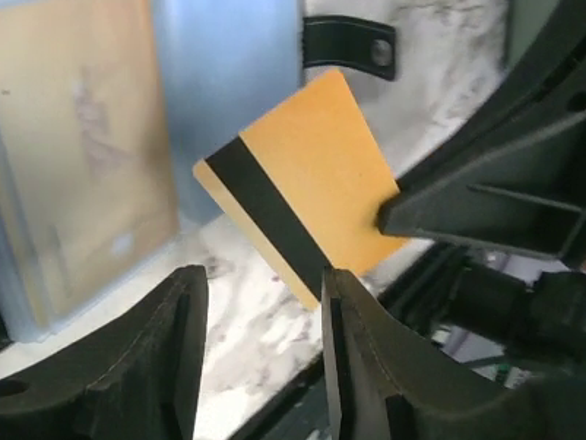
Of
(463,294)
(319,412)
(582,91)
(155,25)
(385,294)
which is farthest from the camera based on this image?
(463,294)

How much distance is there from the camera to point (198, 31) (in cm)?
18.2

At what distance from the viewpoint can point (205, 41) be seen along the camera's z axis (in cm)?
18.6

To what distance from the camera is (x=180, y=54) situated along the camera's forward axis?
17.8cm

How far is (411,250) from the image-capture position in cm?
44.2

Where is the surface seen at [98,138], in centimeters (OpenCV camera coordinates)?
(-5.4, -2.3, 15.8)

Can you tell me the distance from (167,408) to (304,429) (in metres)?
0.300

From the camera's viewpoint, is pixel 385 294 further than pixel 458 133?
Yes

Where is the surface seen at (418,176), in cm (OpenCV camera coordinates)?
(4.6, -1.6, 21.2)

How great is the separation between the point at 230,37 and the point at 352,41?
5.8 centimetres

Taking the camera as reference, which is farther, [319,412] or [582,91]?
[319,412]

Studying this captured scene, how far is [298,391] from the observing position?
361mm

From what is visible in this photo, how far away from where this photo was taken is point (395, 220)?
209 millimetres

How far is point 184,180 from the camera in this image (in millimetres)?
198

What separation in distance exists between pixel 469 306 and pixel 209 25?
40.0cm

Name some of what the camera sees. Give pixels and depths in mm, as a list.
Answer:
- orange-yellow credit card (307, 202): 190 mm
- yellowish card (73, 143): 151 mm

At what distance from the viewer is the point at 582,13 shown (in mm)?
212

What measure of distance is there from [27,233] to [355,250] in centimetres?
11.3
